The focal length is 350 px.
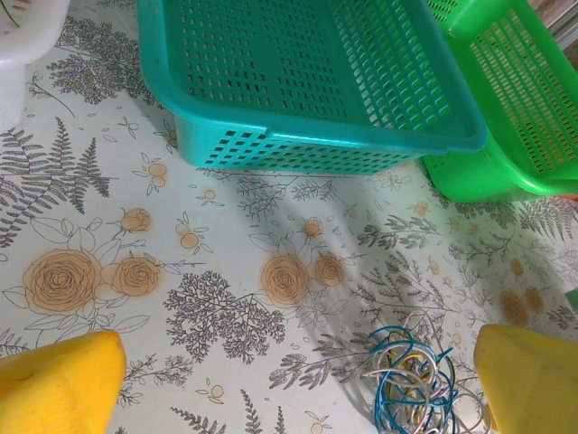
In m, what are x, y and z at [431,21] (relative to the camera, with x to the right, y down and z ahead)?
(0.131, -0.185, 0.328)

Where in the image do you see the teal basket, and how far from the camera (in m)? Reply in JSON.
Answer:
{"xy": [316, 136], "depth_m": 0.201}

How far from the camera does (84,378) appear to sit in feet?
0.259

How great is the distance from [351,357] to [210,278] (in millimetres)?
123

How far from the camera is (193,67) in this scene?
1.046 feet

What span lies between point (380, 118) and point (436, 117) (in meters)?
0.063

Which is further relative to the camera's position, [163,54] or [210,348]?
[210,348]

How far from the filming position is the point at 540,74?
480 mm

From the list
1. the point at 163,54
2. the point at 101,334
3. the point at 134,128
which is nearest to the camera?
the point at 101,334

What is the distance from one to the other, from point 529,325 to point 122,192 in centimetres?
41.0

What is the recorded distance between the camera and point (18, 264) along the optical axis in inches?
8.08

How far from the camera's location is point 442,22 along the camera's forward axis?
550mm

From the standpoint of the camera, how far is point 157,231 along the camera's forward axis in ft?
0.811

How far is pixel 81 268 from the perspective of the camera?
0.218 metres

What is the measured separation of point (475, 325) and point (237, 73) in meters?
0.334

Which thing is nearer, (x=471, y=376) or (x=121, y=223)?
(x=121, y=223)

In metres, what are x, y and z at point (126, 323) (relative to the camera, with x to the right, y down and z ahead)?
(-0.102, 0.065, 0.216)

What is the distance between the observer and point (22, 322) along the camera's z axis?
0.195 m
